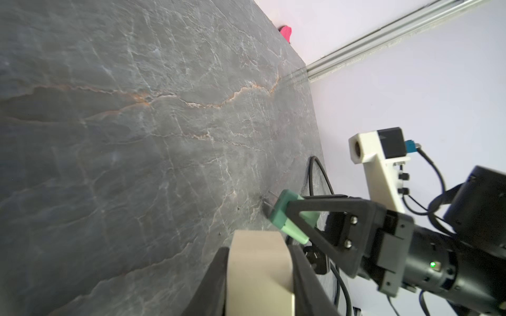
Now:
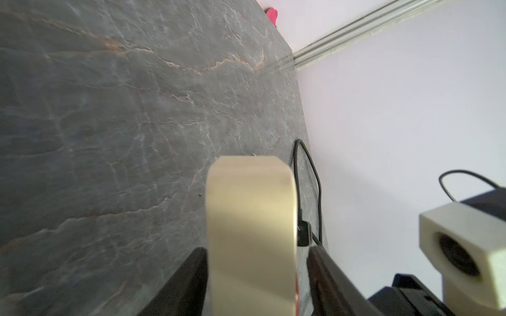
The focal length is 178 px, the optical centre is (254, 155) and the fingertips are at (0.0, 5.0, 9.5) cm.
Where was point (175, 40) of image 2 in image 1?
[197, 79]
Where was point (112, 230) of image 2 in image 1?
[139, 286]
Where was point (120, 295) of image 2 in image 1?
out of view
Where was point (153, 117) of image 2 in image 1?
[176, 161]
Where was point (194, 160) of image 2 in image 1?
[214, 198]
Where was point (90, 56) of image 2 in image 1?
[120, 113]
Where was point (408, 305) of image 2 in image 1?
out of view
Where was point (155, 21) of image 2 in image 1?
[178, 65]
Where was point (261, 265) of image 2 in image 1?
out of view
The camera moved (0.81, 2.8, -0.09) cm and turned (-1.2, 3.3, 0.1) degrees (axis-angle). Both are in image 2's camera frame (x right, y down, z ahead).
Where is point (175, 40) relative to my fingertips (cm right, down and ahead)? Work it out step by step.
Match in image 1: (197, 79)
Lens distortion: small
With the camera's turn undone = (197, 79) rotated by (1.2, -3.3, -0.1) degrees = (185, 73)
Parallax in y = 73 − 40 = 33 px
Pixels from centre = 73 − 155 = -82 px
Depth = (focal length × move down − pixels from centre × move ahead) ÷ parallax = (178 × 2.8 − (-82) × (-0.09)) ÷ 33 = (498.4 − 7.38) ÷ 33 = 491.02 ÷ 33 = 14.9 cm
Right of the camera ≈ -6.6 cm
Down from the camera ≈ -9.1 cm
Offset = (right, down, depth) − fingertips = (-6.6, -9.1, 14.9) − (0.0, 5.0, 9.5) = (-6.6, -14.1, 5.4) cm
Between the fingers? no
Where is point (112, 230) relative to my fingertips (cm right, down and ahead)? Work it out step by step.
Match in image 1: (139, 286)
Lens distortion: small
With the camera's turn undone = (139, 286) rotated by (1.2, -3.3, -0.1) degrees = (126, 286)
Parallax in y = 286 − 230 = 56 px
Pixels from centre = 286 − 155 = 131 px
Depth = (focal length × move down − pixels from centre × move ahead) ÷ parallax = (178 × 2.8 − 131 × (-0.09)) ÷ 56 = (498.4 − (-11.79)) ÷ 56 = 510.19 ÷ 56 = 9.1 cm
Right of the camera ≈ -7.3 cm
Down from the camera ≈ 3.6 cm
Offset = (right, down, depth) − fingertips = (-7.3, 3.6, 9.1) − (0.0, 5.0, 9.5) = (-7.3, -1.4, -0.4) cm
Between the fingers? no
